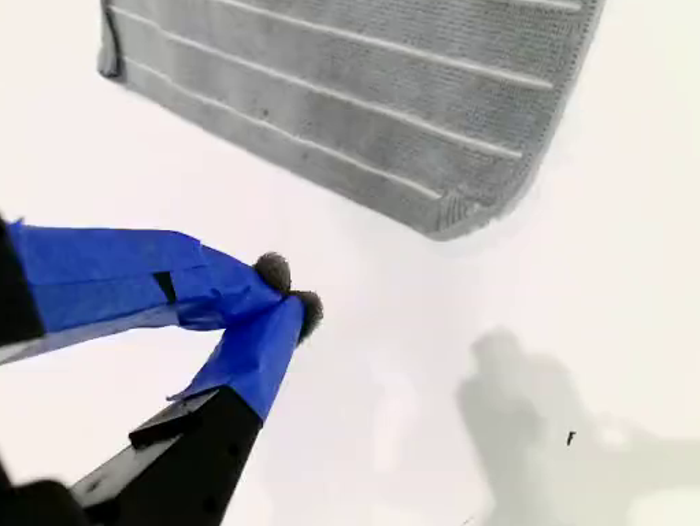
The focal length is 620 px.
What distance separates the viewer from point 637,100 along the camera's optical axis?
187 millimetres

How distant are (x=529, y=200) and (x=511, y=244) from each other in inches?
0.63

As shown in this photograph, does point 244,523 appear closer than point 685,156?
No

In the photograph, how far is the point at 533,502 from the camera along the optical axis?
21.3cm

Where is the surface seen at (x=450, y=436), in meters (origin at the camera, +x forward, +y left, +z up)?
(0.231, -0.037, -0.063)

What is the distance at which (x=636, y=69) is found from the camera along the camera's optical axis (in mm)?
187

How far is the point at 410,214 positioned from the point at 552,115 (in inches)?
2.45

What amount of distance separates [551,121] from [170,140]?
7.72 inches

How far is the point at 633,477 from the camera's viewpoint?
196mm

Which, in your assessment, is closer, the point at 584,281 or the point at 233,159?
the point at 584,281

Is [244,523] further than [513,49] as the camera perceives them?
Yes

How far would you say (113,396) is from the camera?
343 millimetres

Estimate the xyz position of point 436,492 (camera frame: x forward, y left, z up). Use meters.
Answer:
(0.235, -0.032, -0.085)

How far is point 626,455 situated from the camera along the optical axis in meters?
0.196

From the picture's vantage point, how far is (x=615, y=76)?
0.191 m

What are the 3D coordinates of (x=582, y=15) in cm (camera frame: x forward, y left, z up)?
(18.6, -7.0, 7.5)

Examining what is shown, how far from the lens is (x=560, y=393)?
0.679 feet

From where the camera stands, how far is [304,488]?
271 millimetres

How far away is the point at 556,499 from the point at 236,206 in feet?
0.580
